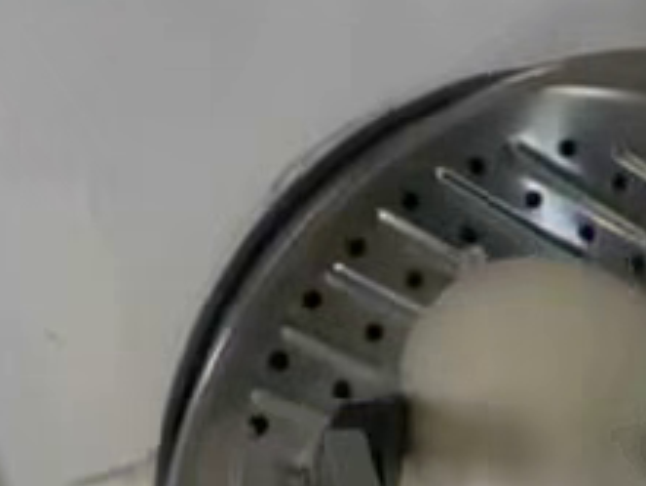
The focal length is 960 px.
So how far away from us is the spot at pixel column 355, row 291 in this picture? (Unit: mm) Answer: 338
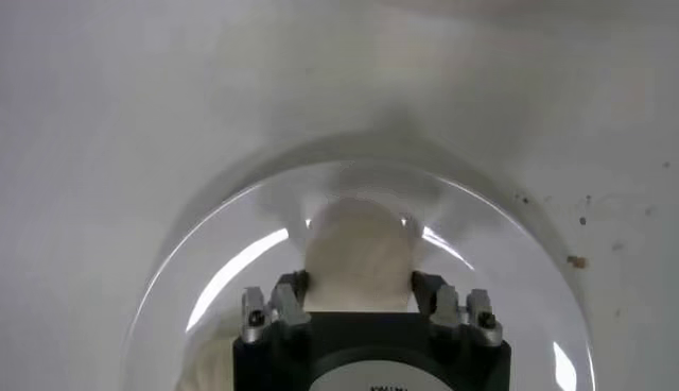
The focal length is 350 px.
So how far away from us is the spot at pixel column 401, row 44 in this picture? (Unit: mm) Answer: 249
